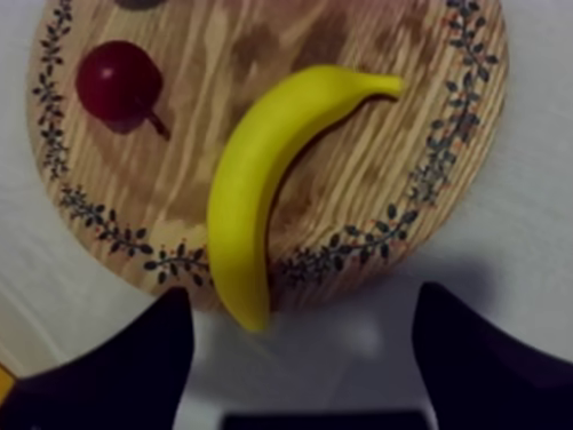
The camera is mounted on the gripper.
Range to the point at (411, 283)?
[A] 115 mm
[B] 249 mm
[B] 249 mm
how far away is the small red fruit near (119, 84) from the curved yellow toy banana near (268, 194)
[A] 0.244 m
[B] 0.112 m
[B] 0.112 m
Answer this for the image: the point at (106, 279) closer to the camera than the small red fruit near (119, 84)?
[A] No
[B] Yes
[A] No
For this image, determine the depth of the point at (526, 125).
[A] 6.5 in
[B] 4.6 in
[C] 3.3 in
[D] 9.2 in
[D] 9.2 in
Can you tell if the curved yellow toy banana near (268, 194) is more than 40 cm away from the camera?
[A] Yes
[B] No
[B] No
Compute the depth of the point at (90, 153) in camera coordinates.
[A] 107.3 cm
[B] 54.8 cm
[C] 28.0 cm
[C] 28.0 cm
